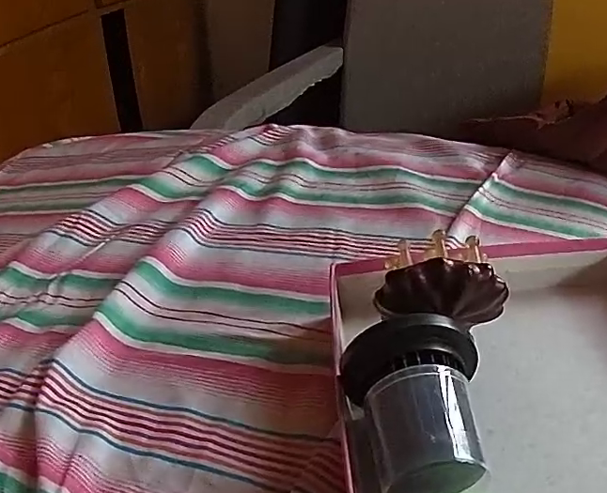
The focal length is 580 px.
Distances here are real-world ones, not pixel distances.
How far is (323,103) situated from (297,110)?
2.11 inches

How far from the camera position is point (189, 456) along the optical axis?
254 millimetres

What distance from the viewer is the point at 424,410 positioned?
0.654 ft

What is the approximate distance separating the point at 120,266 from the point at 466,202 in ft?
0.867

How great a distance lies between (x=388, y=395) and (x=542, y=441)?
0.077 meters

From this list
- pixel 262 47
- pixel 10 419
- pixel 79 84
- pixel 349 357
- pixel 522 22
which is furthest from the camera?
pixel 262 47

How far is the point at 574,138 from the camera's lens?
461 mm

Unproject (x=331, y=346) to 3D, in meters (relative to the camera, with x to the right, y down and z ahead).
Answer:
(0.015, 0.053, 0.307)

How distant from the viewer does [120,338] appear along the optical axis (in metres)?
0.345

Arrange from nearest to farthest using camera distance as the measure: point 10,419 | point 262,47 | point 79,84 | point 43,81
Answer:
point 10,419 < point 43,81 < point 79,84 < point 262,47

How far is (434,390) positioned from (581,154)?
0.350 m

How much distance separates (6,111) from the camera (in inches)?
37.58

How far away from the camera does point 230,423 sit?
27.0 cm

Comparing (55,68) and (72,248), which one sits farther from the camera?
(55,68)

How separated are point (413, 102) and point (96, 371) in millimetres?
878

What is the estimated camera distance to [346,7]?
1.082 meters

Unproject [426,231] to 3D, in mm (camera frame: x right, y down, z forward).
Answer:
(83, -11, 392)

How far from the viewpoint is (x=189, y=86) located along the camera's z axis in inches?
56.72

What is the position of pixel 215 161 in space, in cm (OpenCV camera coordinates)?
(-8.7, -8.5, 55.7)

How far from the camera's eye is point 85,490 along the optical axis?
0.242m

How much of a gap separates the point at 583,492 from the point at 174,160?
51.3 centimetres

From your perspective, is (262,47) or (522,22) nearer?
(522,22)

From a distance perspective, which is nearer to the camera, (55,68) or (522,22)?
(522,22)
